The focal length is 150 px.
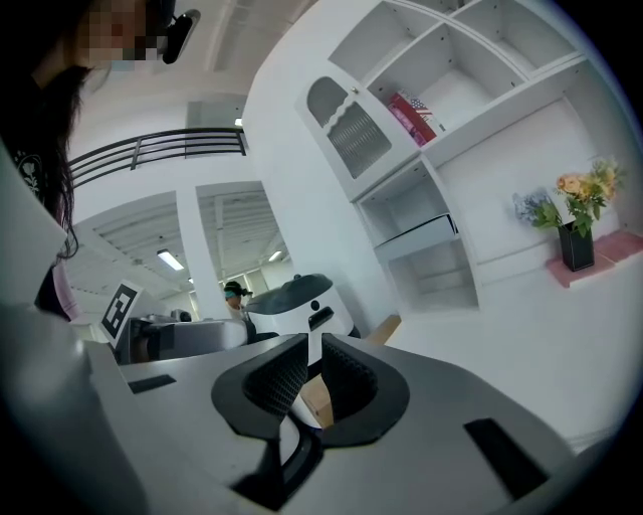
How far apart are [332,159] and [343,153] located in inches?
2.23

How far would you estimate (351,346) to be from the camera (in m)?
0.08

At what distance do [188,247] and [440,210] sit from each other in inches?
69.57

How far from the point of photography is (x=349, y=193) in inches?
21.56

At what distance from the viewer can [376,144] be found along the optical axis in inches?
16.18

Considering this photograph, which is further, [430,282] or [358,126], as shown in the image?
[430,282]

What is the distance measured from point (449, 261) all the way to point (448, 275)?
0.06m

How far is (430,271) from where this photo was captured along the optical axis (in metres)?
0.60

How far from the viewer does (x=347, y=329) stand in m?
0.82

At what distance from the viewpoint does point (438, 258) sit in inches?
22.16

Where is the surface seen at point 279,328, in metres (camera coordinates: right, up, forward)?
(-0.201, -0.336, 0.683)

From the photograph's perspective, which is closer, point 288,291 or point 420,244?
point 420,244

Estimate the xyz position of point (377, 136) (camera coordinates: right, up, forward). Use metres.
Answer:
(0.181, 0.397, 0.398)

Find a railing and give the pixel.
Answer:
(161, 151)

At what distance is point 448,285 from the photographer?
21.39 inches

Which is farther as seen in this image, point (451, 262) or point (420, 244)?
point (451, 262)

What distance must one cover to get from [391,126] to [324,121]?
12.63 inches

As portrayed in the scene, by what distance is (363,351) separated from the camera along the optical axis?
7.6cm
